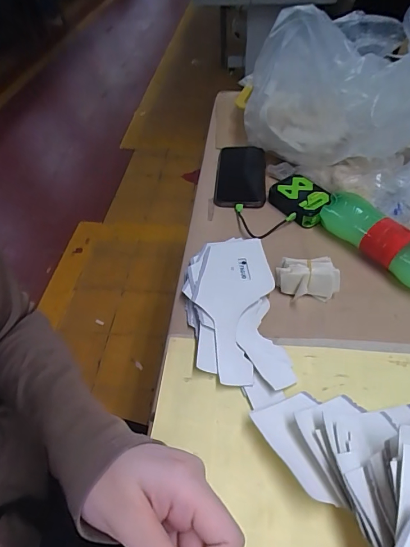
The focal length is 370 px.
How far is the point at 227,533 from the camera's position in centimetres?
19.7

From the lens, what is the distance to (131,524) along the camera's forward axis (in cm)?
19.4

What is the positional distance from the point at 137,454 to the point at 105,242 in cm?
141.5

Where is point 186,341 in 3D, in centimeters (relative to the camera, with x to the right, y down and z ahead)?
(-2.1, 7.9, 43.1)

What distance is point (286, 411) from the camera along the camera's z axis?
0.362 metres

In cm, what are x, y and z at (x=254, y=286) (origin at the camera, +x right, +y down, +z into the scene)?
(6.0, 1.6, 45.4)

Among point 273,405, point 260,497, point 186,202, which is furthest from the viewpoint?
point 186,202

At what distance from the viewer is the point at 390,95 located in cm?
45.5

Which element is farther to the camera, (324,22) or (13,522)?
(324,22)

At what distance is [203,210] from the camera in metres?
0.581

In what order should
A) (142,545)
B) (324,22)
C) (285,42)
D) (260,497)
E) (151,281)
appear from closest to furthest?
(142,545) < (260,497) < (324,22) < (285,42) < (151,281)

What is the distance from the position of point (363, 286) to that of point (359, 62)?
0.919ft

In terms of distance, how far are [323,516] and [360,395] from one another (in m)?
0.121

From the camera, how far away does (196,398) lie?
38.4cm

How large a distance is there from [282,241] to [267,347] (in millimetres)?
186

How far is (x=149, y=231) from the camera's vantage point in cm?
157.8

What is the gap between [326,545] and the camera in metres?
0.298

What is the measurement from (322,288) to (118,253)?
1.190 m

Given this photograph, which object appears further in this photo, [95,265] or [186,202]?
[186,202]

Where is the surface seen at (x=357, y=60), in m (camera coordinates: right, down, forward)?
(0.191, -0.266, 0.466)

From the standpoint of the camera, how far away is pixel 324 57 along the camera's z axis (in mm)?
515

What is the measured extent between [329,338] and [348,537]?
18.8cm

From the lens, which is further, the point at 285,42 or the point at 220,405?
the point at 285,42
